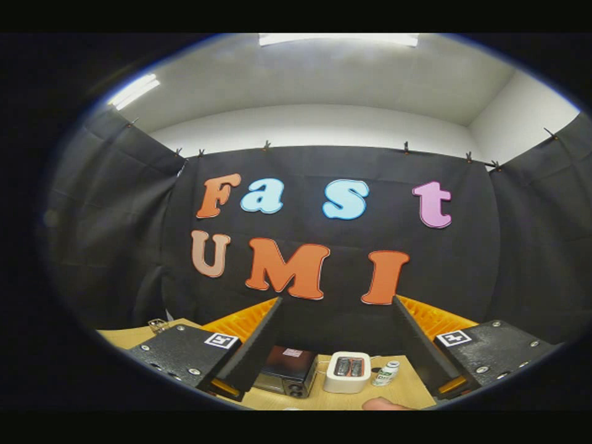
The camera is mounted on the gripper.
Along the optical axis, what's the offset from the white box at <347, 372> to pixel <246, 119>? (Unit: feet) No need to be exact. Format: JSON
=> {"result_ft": 6}
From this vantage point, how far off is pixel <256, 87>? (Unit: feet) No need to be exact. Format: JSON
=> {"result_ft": 6}
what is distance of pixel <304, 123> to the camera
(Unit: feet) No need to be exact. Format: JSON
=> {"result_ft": 7}
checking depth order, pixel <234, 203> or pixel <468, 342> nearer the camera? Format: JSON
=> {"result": "pixel <468, 342>"}
